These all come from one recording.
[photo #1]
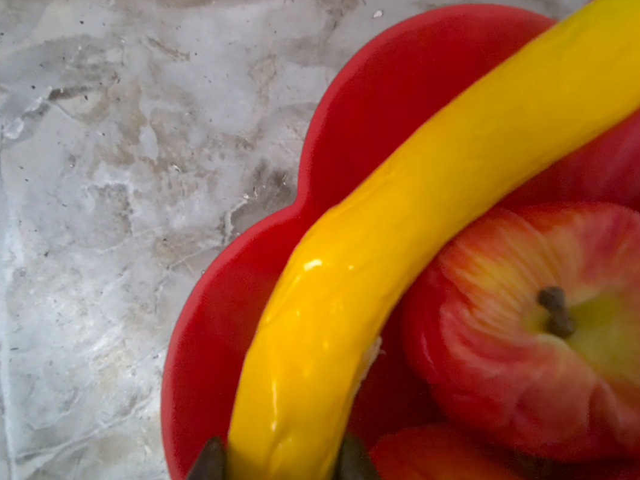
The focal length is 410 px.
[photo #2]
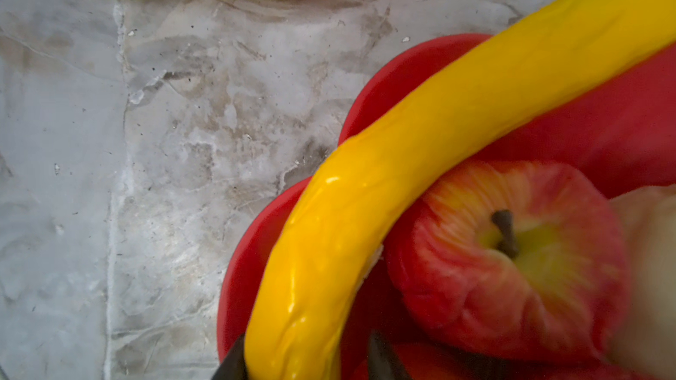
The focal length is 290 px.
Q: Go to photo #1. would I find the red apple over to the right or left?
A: Right.
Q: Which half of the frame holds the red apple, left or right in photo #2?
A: Right.
